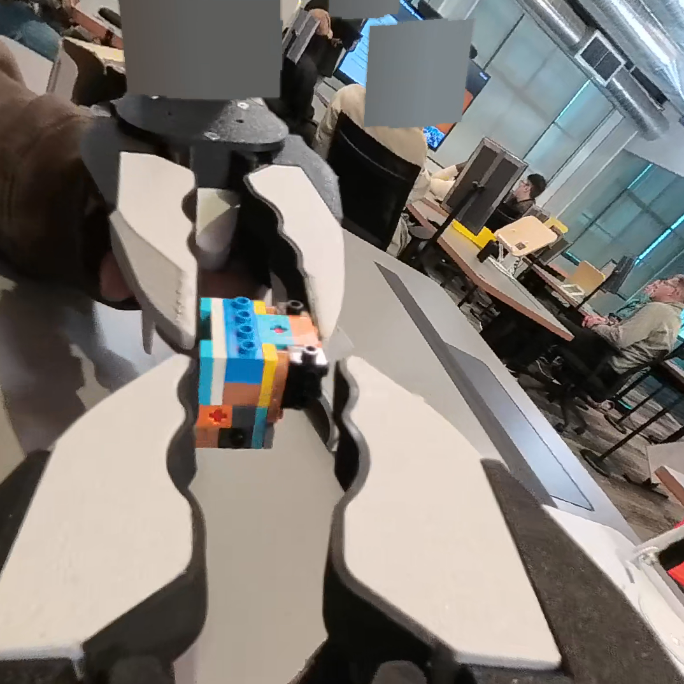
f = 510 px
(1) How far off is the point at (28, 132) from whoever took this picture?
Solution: From the lens, the point at (28, 132) is about 27.5 cm away.
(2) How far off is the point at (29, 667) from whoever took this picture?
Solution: From the lens, the point at (29, 667) is about 5.2 cm away.
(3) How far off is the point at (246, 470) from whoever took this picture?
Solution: From the lens, the point at (246, 470) is about 27.5 cm away.
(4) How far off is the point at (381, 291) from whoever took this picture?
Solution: From the lens, the point at (381, 291) is about 72.7 cm away.
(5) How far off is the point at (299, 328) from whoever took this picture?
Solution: From the lens, the point at (299, 328) is about 14.7 cm away.
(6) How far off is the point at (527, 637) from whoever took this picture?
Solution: From the lens, the point at (527, 637) is about 6.5 cm away.
